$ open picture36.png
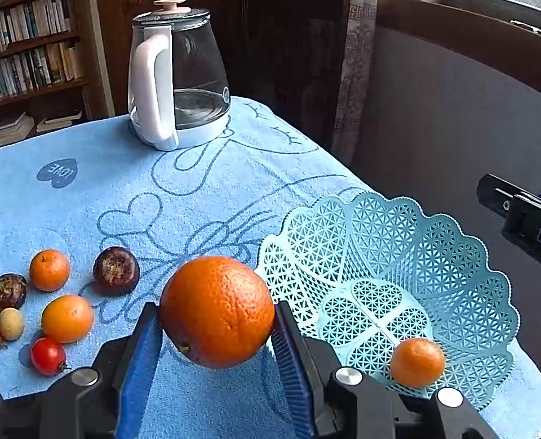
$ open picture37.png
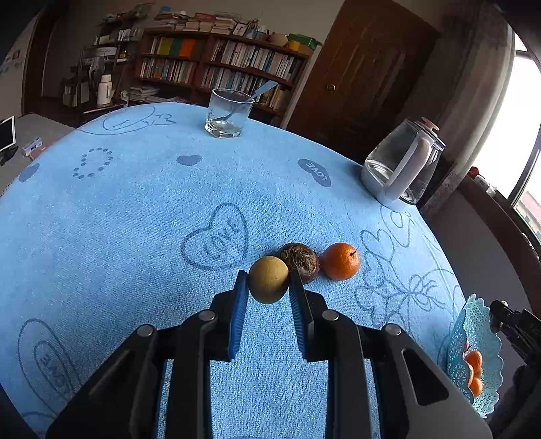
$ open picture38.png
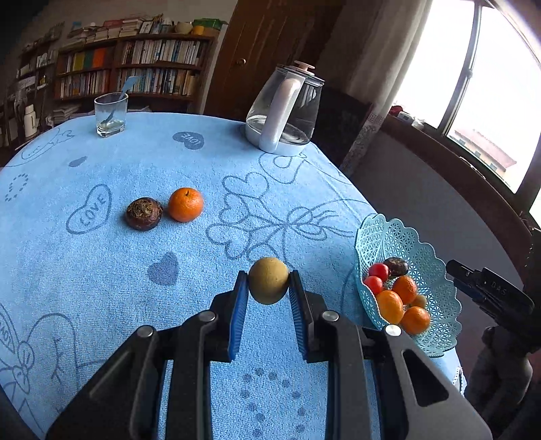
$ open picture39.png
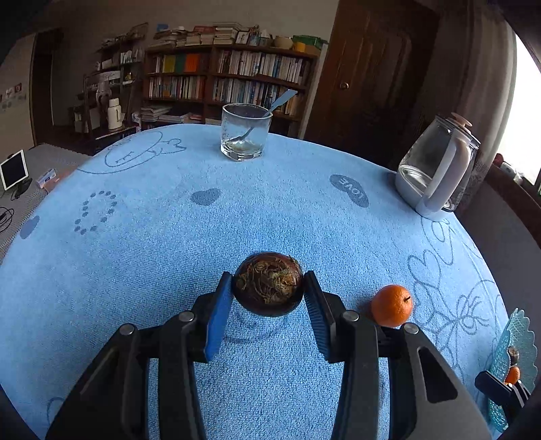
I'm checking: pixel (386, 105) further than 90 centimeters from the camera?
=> yes
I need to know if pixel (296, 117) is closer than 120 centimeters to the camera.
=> no
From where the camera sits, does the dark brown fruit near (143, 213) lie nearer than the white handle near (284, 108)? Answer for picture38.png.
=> yes
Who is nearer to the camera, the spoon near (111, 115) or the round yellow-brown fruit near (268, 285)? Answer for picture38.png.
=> That's the round yellow-brown fruit.
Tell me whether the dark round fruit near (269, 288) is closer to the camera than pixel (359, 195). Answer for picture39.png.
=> yes
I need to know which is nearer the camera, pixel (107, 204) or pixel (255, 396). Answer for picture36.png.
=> Pixel (255, 396).
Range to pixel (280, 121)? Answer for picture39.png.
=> Somewhere near 154.4 centimeters.
